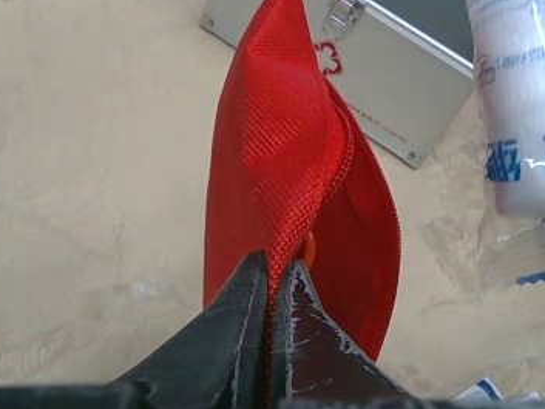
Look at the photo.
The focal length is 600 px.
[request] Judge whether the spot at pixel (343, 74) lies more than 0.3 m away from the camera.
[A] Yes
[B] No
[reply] A
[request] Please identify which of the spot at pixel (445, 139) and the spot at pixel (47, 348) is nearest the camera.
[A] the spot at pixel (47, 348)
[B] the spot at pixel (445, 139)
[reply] A
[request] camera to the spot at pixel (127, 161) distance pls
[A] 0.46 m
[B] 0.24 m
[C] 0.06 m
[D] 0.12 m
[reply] A
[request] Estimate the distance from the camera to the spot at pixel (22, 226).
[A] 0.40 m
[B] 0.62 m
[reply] A
